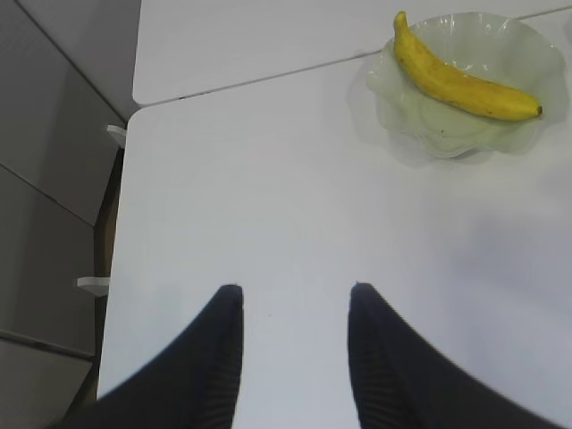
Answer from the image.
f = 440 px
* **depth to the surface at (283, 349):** 46 centimetres
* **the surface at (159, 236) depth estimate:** 57 centimetres
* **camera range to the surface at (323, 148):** 57 centimetres
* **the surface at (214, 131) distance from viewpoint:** 63 centimetres
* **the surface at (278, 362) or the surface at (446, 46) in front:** the surface at (278, 362)
